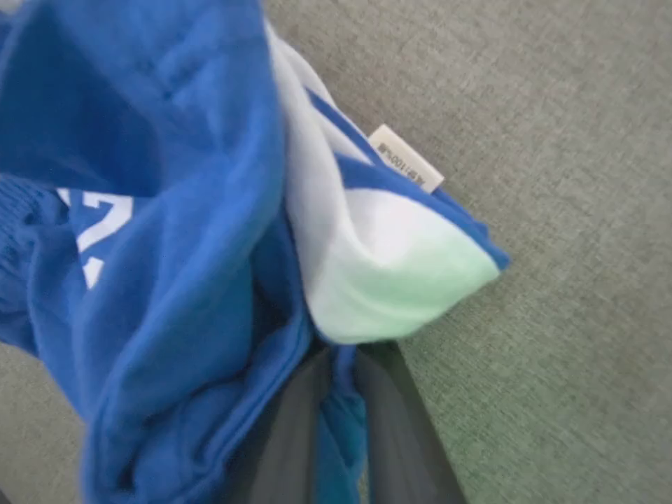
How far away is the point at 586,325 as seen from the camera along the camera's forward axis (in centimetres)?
11.0

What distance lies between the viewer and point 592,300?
0.112m

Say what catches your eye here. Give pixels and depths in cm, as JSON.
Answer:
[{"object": "small white label", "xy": [406, 157], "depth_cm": 12.8}]

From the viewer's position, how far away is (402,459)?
2.15 inches

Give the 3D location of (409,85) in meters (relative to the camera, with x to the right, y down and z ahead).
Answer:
(0.029, -0.066, 0.141)

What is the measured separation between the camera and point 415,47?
14.4cm

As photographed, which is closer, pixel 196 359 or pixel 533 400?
pixel 196 359

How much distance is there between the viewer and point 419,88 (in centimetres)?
14.0

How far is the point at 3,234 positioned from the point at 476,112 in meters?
0.169

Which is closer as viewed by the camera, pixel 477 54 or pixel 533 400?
pixel 533 400

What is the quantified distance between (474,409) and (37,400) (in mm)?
181

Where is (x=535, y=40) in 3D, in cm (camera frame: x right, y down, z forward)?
(7.8, -8.3, 13.7)

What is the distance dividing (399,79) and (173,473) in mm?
149

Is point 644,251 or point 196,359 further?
point 644,251

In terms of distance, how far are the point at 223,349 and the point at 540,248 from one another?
108mm

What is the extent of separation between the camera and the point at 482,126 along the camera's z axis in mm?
132

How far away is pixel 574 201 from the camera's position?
0.393ft

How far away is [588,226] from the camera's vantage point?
117 millimetres
